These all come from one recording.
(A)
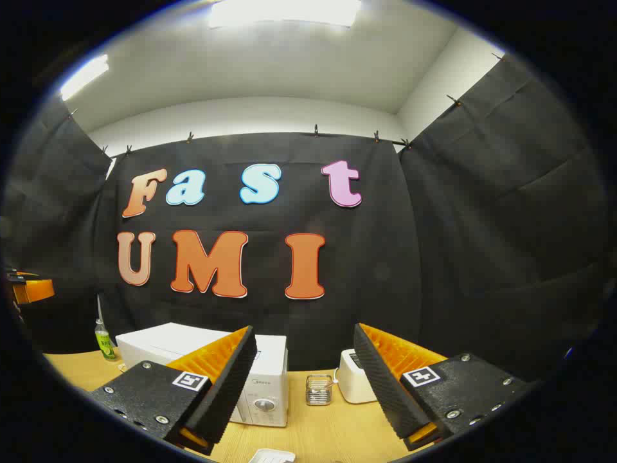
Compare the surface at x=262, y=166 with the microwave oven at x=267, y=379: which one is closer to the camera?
The microwave oven at x=267, y=379

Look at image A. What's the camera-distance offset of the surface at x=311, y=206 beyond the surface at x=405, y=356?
78.2cm

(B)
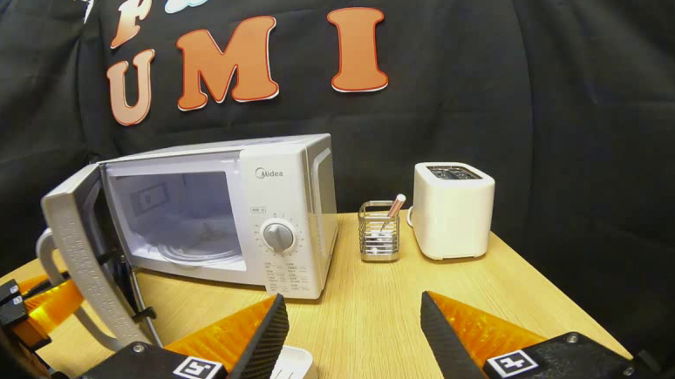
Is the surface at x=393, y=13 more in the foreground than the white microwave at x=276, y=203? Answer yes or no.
No

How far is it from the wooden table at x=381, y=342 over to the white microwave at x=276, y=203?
23.4cm

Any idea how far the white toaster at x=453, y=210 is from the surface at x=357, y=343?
27.0cm

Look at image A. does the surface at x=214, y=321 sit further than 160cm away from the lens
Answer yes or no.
No

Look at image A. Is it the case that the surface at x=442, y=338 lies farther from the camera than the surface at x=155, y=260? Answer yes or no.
No

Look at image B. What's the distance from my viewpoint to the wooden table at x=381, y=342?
28.7cm

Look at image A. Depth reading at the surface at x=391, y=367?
8.3cm

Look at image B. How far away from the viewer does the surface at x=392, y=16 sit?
63.4cm

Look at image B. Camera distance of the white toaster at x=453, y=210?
41.6cm

